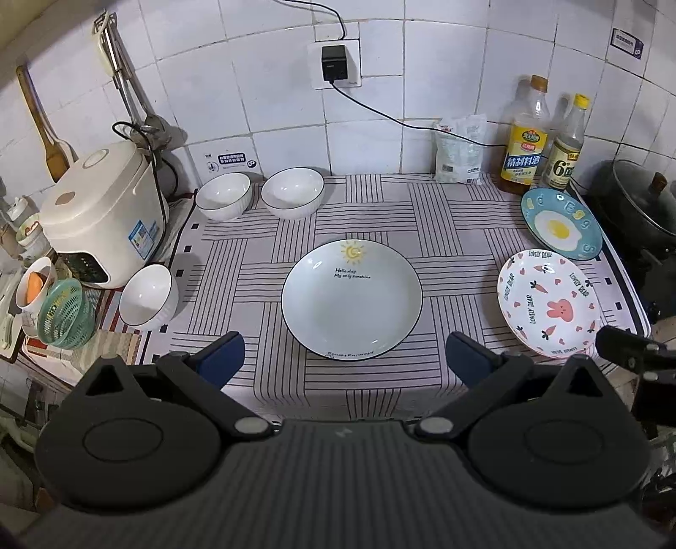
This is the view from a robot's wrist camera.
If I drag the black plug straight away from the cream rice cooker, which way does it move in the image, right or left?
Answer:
right
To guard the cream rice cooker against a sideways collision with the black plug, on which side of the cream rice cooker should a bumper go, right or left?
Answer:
right
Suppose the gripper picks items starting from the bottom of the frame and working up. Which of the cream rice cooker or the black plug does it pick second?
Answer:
the black plug
